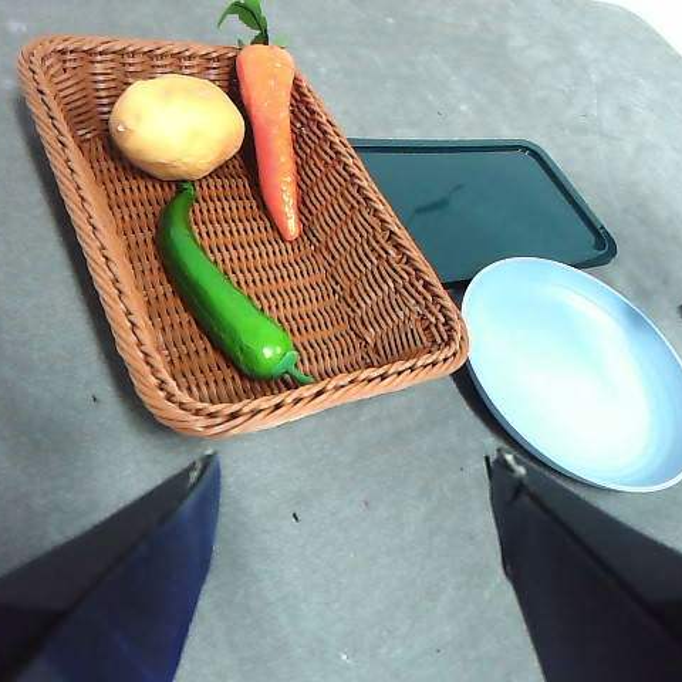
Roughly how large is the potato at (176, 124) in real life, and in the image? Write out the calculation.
Physical size ≈ 7.5 cm
Opposite edges: (135, 166), (215, 86)
Size in the image = √((215 − 135)² + (166 − 86)²) = 113 px
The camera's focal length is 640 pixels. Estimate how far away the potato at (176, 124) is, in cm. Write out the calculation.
Depth = focal length × physical size ÷ size in the image = 640 × 7.5 ÷ 113 = 42.5 cm
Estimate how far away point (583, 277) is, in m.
0.526
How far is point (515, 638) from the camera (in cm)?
34.8
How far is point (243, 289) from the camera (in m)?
0.402
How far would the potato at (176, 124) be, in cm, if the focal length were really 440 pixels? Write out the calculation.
Depth = focal length × physical size ÷ size in the image = 440 × 7.5 ÷ 113 = 29.2 cm
